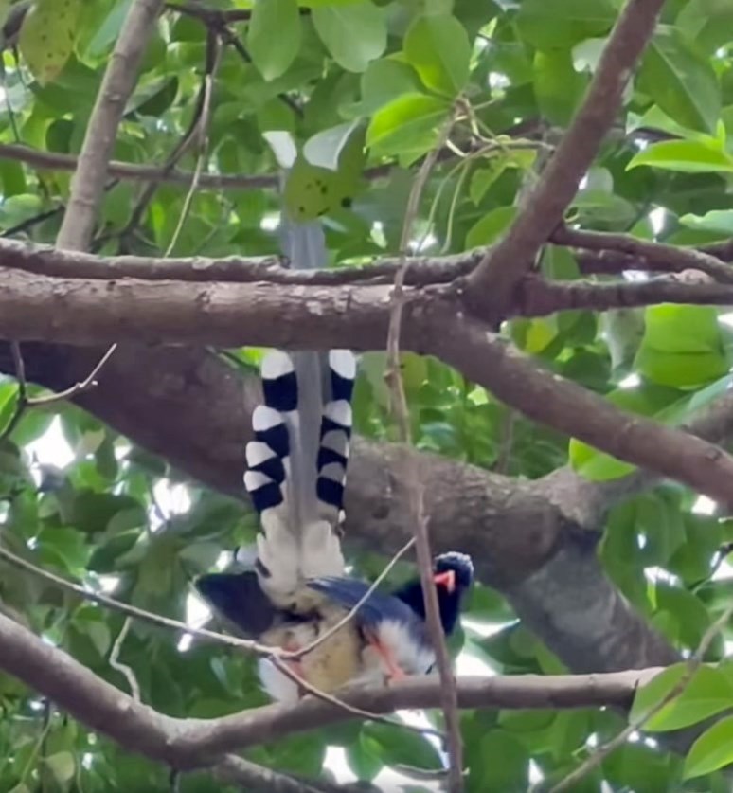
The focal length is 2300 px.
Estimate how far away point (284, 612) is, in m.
2.256
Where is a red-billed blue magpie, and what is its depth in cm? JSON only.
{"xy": [312, 537], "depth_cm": 216.7}
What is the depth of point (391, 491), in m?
2.273
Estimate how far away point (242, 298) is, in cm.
175.2
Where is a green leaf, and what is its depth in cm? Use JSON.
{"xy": [680, 81], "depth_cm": 173.4}
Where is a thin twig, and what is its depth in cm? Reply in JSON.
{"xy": [199, 136], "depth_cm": 215.1}
